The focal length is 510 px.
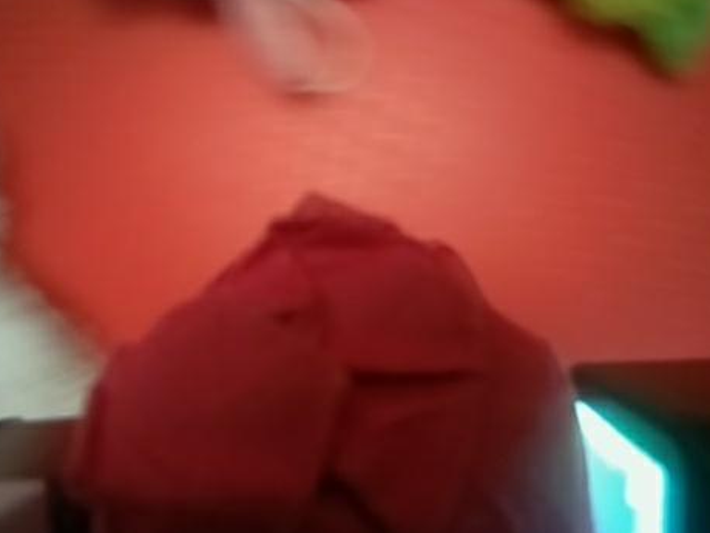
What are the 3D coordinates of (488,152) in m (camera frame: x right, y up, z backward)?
(0.036, 0.031, -0.135)

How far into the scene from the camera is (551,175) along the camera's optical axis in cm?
13.4

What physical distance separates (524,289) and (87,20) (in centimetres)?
14.1

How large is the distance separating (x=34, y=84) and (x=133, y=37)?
31 millimetres

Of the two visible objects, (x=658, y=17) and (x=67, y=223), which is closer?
(x=658, y=17)

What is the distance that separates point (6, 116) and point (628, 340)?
0.185 m

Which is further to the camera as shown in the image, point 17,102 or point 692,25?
point 17,102

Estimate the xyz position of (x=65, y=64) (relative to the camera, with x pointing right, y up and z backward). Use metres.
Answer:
(-0.080, 0.056, -0.139)

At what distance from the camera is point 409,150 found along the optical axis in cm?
13.6

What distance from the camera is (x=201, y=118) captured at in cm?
13.8

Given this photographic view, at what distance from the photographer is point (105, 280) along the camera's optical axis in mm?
143

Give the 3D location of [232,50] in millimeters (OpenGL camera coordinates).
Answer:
(-33, 58, -136)

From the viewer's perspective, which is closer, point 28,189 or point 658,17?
point 658,17

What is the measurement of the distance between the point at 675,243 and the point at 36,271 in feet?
0.587

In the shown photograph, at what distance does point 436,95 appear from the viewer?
0.441 feet

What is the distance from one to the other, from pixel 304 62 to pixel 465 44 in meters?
0.043

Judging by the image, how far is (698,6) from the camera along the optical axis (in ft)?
0.376

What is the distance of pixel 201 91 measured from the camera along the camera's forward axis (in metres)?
0.137

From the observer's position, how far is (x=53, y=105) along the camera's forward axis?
140 millimetres

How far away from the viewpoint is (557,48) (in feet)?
0.432

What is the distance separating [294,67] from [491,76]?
0.052 m
